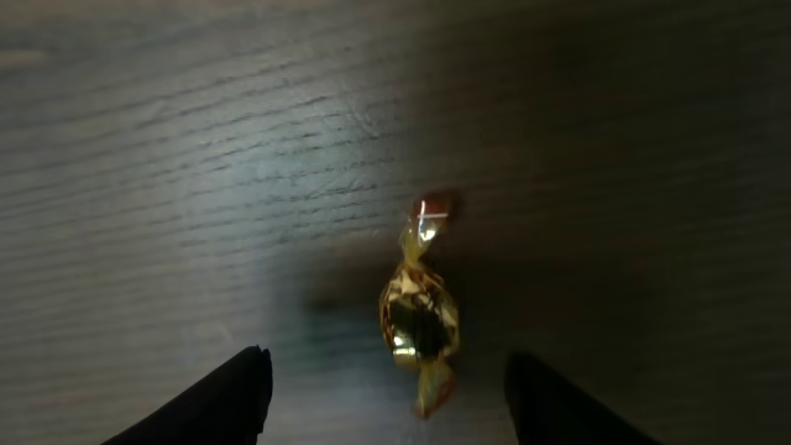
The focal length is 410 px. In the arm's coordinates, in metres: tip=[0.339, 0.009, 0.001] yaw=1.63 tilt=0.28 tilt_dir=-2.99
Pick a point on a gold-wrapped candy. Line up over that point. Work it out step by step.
Gold-wrapped candy: at (420, 308)
Going straight down, the gripper lands at: (394, 345)
Error right in the image ≈ 0.007 m
Error up in the image ≈ 0.011 m
Image right, in the arm's axes = (cos(yaw), sin(yaw)) = (cos(1.63), sin(1.63)) = (-0.059, 0.998)
Image up, in the arm's axes = (-sin(yaw), cos(yaw)) = (-0.998, -0.059)
Move = error right × image right + error up × image up = 0.007 × (-0.059, 0.998) + 0.011 × (-0.998, -0.059) = (-0.011, 0.006) m
New position = tip + move = (0.339, 0.009) + (-0.011, 0.006) = (0.328, 0.015) m
Length of the move = √((-0.011)² + 0.006²) = 0.013 m
Lined up before moving (within 0.02 m)? 0.013 < 0.02, so yes
